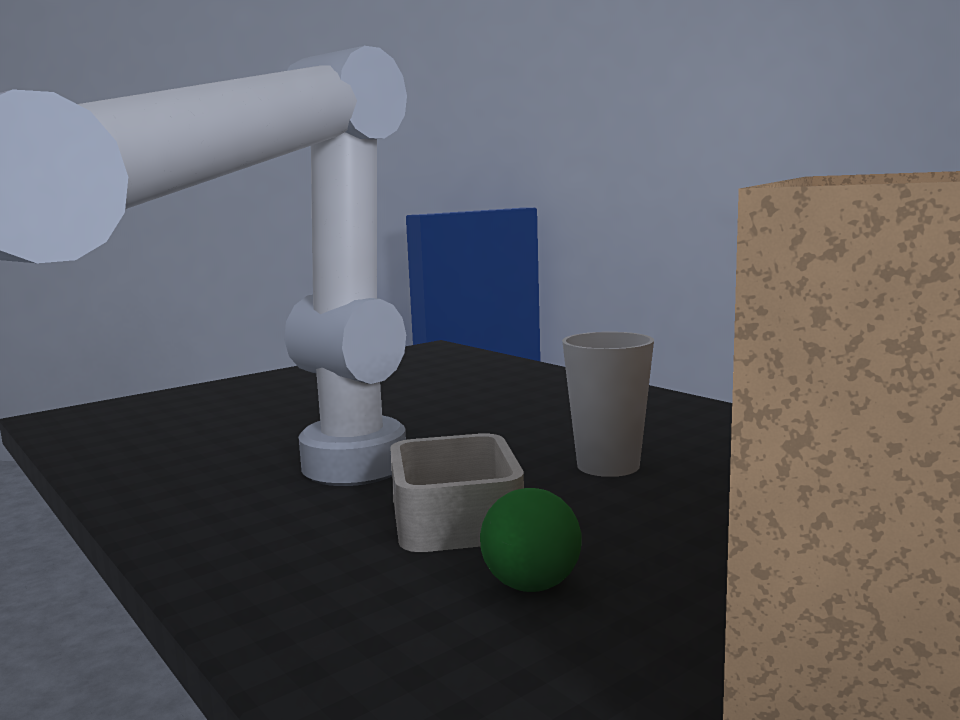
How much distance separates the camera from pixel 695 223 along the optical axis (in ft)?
9.021

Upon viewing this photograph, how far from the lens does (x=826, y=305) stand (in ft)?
0.813

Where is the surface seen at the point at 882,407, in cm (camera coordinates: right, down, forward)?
(12.2, 1.4, 24.7)

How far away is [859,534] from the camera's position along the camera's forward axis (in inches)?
10.15

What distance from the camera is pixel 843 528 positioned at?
259mm

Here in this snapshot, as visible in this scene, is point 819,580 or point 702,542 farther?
point 702,542

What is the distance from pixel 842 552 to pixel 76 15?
3494 mm

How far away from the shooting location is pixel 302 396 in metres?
0.907

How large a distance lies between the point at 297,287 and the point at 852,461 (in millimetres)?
2974

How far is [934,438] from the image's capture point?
0.243 metres

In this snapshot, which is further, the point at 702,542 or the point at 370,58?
the point at 370,58

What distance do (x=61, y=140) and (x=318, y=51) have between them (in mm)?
2794

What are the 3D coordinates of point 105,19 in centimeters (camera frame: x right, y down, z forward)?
(-138.6, -126.0, 302.9)

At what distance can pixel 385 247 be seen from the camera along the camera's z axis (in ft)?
9.822

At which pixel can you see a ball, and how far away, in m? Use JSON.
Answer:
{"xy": [530, 539], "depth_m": 0.431}

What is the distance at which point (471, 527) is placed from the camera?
0.513 m

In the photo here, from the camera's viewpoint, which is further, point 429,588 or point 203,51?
point 203,51

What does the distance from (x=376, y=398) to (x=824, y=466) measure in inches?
16.98
